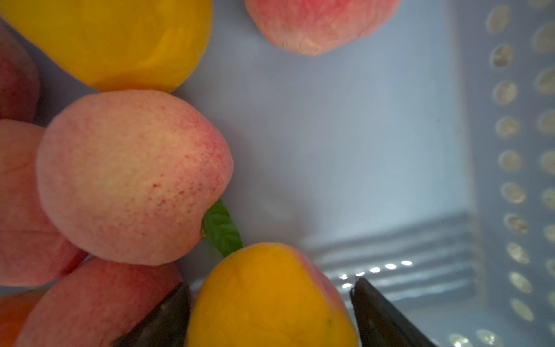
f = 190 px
- tool tip to the round yellow-orange peach at (270, 300) (cm): 3.7
